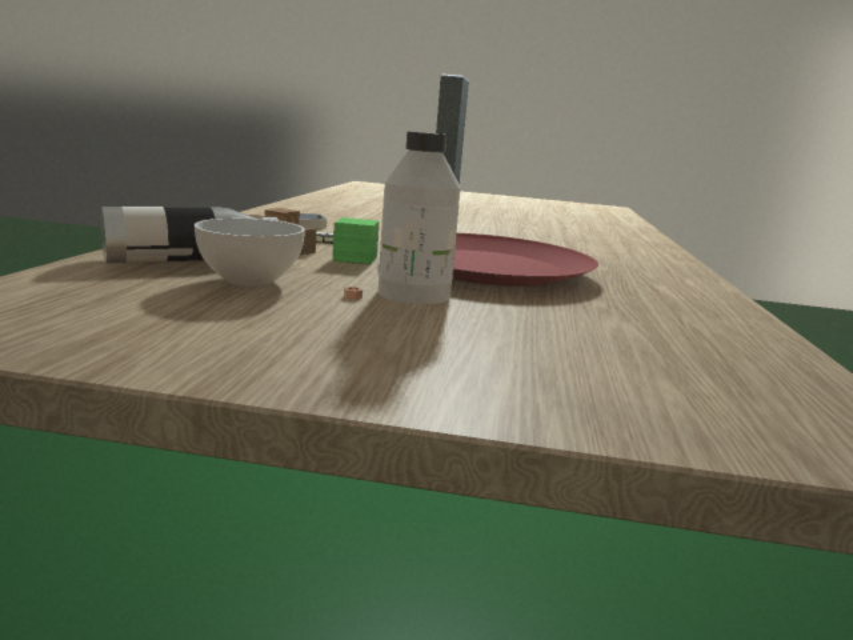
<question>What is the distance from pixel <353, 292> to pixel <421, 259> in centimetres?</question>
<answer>5.8 centimetres</answer>
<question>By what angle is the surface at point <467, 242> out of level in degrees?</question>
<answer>26°</answer>
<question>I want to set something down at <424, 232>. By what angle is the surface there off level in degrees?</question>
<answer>90°</answer>
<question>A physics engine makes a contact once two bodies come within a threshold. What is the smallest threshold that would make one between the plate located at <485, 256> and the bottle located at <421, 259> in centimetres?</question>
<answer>0.6 centimetres</answer>
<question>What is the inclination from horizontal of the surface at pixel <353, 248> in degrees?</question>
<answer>90°</answer>
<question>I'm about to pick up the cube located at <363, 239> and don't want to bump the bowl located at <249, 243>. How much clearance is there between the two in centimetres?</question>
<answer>7.5 centimetres</answer>
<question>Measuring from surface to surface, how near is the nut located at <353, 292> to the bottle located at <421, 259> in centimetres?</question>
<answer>1.7 centimetres</answer>
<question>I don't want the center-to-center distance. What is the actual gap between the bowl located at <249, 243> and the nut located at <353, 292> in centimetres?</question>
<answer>4.5 centimetres</answer>
